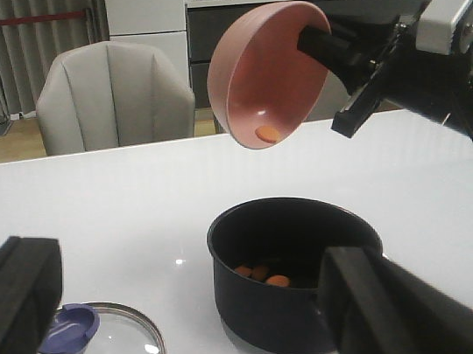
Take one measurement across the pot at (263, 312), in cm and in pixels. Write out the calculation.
Actual span ≈ 17.4 cm
Opposite edges: (246, 342), (315, 201)
Span in the image = √((315 − 246)² + (342 − 201)²) = 157 px
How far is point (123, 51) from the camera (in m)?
1.415
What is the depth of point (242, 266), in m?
0.522
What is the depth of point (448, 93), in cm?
33.6
